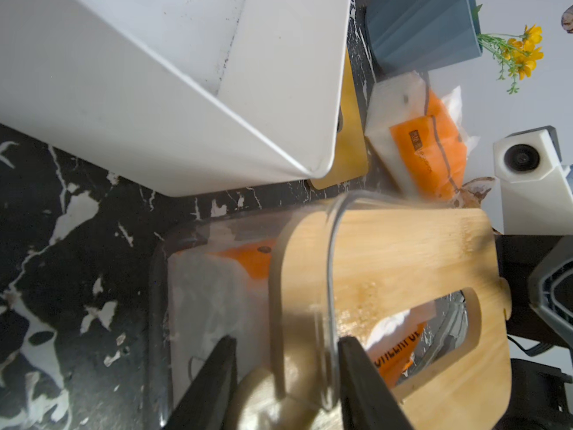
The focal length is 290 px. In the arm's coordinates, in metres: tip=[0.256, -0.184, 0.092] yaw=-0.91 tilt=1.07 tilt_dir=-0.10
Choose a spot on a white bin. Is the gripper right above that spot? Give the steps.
White bin: pixel (27, 4)
Going straight down, the gripper lands at: (291, 352)
Gap right in the image: about -0.076 m
Gap up in the image: about 0.072 m
Image right, in the arm's axes = (cos(yaw), sin(yaw)) = (cos(-0.91), sin(-0.91)) = (0.614, -0.790)
Image up, in the arm's axes = (-sin(yaw), cos(yaw)) = (0.790, 0.614)
Move = gap right * image right + gap up * image up = -0.076 * (0.614, -0.790) + 0.072 * (0.790, 0.614) = (0.010, 0.104) m
New position = tip + move = (0.256, -0.184) + (0.010, 0.104) = (0.266, -0.080) m
Distance to move = sqrt(0.010^2 + 0.104^2) = 0.104 m
Lined up (within 0.02 m)? 0.104 >= 0.02, so no
